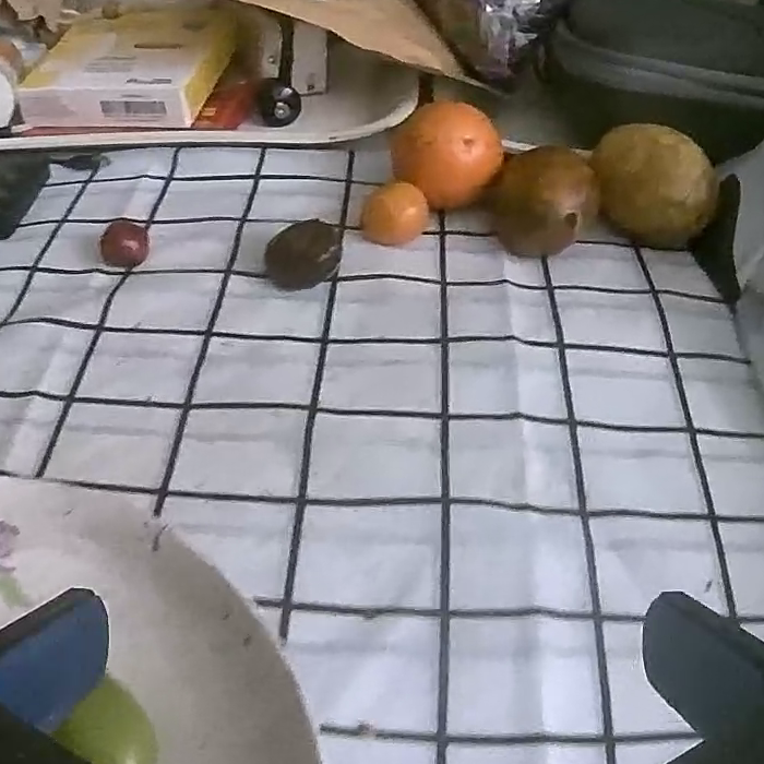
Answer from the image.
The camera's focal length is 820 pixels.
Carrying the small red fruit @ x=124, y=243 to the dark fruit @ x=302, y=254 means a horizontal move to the right in the frame.
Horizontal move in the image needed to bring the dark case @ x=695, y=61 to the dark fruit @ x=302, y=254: left.
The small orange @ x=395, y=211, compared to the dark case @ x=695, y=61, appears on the left side in the image.
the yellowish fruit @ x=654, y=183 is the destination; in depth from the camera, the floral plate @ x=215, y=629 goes farther
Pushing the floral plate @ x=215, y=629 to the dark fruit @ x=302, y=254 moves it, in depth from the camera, farther
